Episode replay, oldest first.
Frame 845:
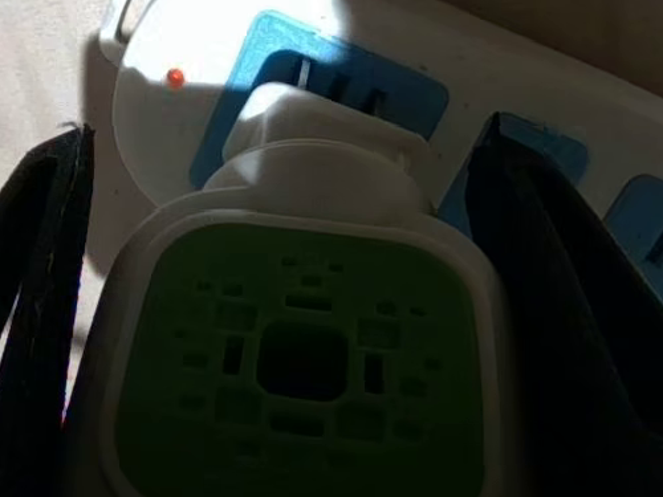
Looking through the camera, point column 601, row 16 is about 6.8 in away.
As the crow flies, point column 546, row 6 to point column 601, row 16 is 0.4 in.
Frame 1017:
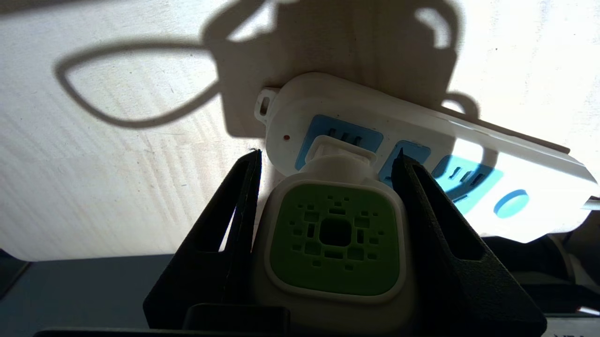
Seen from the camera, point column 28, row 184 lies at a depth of 8.6 in.
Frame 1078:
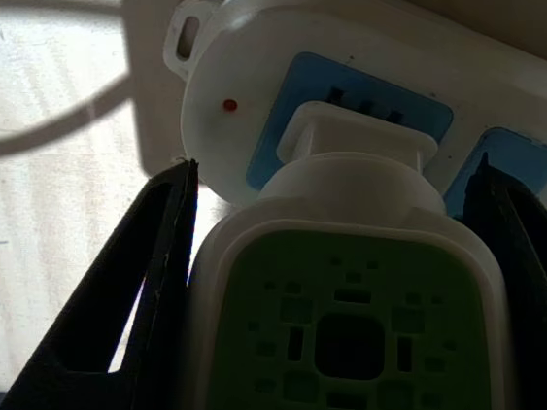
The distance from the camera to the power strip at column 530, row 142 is 5.6 in.
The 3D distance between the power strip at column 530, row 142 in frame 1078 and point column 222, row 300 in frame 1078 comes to 3.6 in.
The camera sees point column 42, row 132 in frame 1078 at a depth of 7.0 in.
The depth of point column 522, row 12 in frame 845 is 6.8 in.
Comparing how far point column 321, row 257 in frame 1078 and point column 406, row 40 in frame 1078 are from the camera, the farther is point column 406, row 40 in frame 1078.
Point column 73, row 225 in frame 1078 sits 7.7 in from the camera.
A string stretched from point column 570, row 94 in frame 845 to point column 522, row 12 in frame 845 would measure 1.1 in.
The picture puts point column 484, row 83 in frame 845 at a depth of 5.9 in.
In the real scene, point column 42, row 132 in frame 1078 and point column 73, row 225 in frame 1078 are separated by 1.3 in, point to point.
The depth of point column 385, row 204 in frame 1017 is 3.5 in.
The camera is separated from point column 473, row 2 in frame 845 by 6.7 in.
